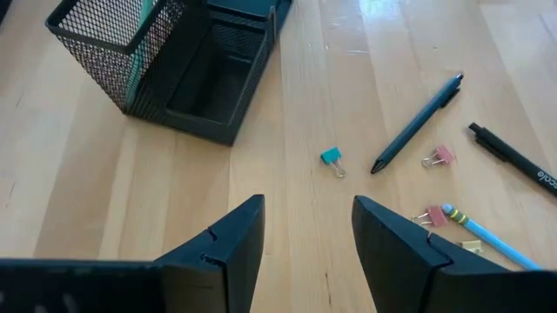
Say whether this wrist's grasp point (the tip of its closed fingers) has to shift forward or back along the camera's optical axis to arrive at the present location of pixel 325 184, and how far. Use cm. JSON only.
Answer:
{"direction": "forward", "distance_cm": 12.5}

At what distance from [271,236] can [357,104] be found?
0.15 m

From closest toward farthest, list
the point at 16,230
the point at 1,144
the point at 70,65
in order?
the point at 16,230, the point at 1,144, the point at 70,65

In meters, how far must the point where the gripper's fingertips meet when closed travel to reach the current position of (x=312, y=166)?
0.13

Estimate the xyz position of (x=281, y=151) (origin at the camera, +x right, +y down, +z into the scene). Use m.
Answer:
(0.001, -0.007, 0.245)

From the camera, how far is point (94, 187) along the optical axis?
8.89 inches

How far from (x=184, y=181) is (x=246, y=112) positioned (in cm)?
8.3

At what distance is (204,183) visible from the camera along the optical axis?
9.10 inches

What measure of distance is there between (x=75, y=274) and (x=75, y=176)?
24.0cm

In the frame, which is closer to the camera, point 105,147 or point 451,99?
point 105,147

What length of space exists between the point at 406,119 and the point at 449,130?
40 millimetres

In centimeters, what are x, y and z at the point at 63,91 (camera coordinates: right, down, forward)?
(-20.3, -6.4, 26.1)

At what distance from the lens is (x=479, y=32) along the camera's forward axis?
31.2cm

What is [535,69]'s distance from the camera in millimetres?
293

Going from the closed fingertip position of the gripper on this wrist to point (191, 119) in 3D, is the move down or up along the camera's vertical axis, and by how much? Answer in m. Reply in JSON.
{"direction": "up", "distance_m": 0.051}

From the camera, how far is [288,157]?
0.798 ft

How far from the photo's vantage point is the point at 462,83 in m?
0.28

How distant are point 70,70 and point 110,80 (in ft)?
0.36

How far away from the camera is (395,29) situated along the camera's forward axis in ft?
1.02

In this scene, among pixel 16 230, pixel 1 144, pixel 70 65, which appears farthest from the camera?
pixel 70 65

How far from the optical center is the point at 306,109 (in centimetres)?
26.4

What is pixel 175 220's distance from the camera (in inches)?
8.57

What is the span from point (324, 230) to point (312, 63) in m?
0.17

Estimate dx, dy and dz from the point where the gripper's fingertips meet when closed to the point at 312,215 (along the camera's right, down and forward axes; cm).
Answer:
(1.5, 2.5, 11.4)

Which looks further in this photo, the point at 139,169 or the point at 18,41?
the point at 18,41

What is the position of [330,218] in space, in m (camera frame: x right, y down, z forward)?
(0.039, 0.047, 0.223)
